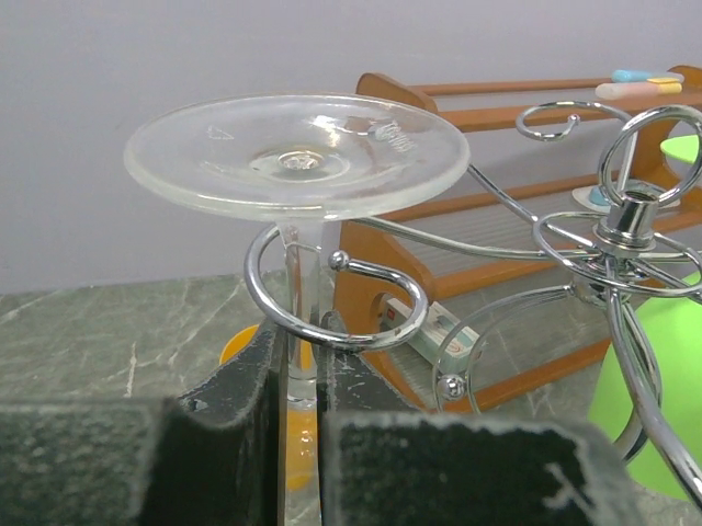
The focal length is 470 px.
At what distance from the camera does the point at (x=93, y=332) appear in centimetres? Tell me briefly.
Roughly 54.2 centimeters.

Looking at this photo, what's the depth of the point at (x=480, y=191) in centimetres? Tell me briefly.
Around 59.6 centimeters.

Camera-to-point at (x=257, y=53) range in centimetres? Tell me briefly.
About 52.9 centimeters.

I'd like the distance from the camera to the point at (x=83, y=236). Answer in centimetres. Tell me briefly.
Roughly 57.9 centimeters.

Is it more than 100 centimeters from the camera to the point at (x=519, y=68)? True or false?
false

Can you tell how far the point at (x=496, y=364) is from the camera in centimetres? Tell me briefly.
Its depth is about 57.2 centimeters.

